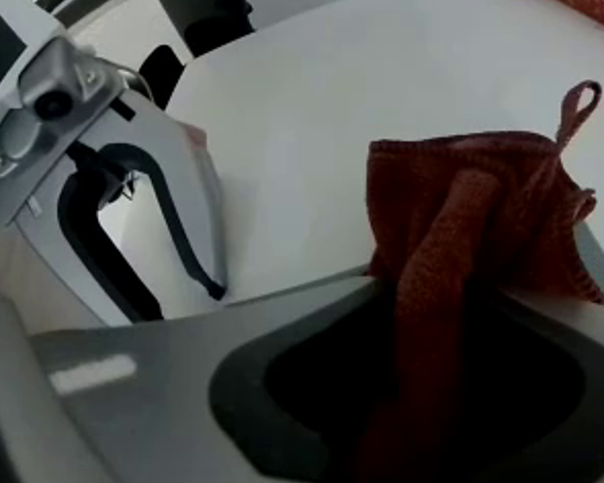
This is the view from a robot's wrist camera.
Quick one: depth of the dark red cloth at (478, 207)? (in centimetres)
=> 9.3
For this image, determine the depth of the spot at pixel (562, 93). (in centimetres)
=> 13.3
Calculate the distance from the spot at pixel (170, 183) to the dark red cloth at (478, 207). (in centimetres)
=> 14.7
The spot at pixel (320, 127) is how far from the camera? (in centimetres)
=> 22.1
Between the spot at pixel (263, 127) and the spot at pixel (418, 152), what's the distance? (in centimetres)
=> 17.2
